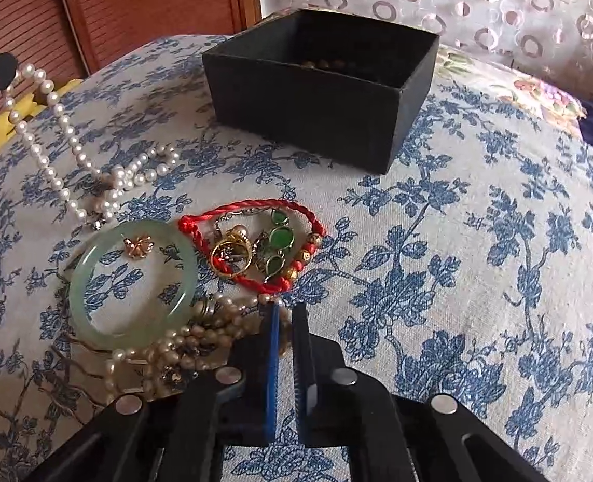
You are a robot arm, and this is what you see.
**Camera-to-point at (236, 276) range?**
About 5.6 inches from the camera.

**Judge whether the point at (134, 373) lies more than 2 inches away from the camera. True or false?**
true

**Need depth of the point at (160, 415) from the camera.**
It's about 2.7 inches away.

**Can you measure the point at (182, 347) to the point at (221, 109)?**
Somewhere around 6.3 inches.

**Let me know the depth of the point at (221, 109).**
The depth is 8.1 inches.

**distance from camera to the point at (182, 347)?**
4.7 inches.

**What depth would a depth sensor at the camera report for the point at (63, 360)?**
Approximately 4.6 inches.

**Looking at this photo, what's the depth of the point at (469, 339)?**
Approximately 4.7 inches.

